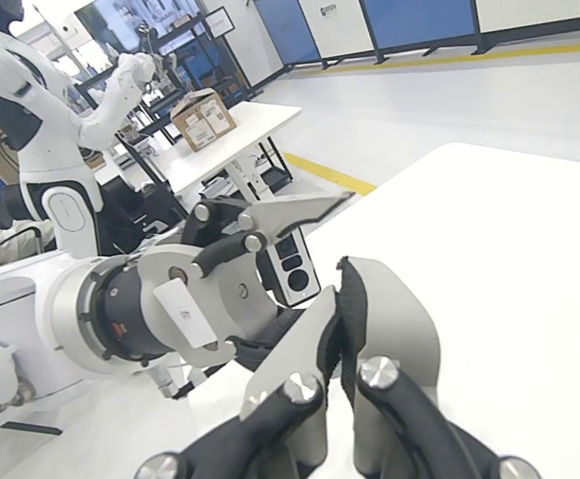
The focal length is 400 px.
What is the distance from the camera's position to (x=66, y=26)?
493.1cm

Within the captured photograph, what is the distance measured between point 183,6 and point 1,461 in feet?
14.447

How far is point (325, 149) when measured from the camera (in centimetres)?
259.6

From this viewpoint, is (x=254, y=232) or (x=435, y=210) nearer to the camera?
(x=254, y=232)

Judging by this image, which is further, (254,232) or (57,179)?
(57,179)

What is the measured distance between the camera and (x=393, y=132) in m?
2.275

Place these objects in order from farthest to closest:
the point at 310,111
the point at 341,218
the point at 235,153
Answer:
the point at 310,111, the point at 235,153, the point at 341,218

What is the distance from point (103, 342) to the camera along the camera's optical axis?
0.224 meters

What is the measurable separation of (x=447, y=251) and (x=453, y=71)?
2.589 metres

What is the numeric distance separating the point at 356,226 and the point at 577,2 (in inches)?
94.98

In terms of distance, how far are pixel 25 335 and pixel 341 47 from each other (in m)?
4.235

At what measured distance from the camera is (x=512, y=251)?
0.385m

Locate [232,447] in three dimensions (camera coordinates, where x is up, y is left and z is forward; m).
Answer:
(-0.040, 0.010, 0.068)

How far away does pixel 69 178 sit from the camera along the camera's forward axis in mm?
1586

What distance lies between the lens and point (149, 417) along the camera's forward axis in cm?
156.8

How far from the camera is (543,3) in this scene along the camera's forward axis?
2146 millimetres

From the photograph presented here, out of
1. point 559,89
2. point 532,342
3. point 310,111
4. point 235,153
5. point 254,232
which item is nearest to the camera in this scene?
point 254,232

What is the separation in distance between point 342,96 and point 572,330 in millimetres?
3327

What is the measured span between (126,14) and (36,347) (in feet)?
16.368

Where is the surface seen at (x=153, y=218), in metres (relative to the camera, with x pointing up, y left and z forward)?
(0.124, 0.898, 2.787)

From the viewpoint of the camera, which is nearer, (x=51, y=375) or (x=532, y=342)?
(x=51, y=375)

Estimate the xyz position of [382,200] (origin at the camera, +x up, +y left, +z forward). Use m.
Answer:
(0.064, -0.165, 0.616)

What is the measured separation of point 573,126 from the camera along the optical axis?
148.1cm
